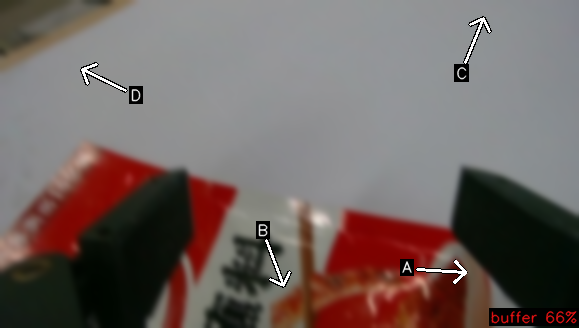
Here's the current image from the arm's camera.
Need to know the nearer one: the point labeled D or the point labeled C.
The point labeled C.
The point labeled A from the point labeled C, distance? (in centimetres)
19.7 cm.
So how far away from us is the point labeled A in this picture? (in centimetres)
11.5 cm.
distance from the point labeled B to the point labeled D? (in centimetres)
27.0 cm.
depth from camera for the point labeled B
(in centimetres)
12.2 cm.
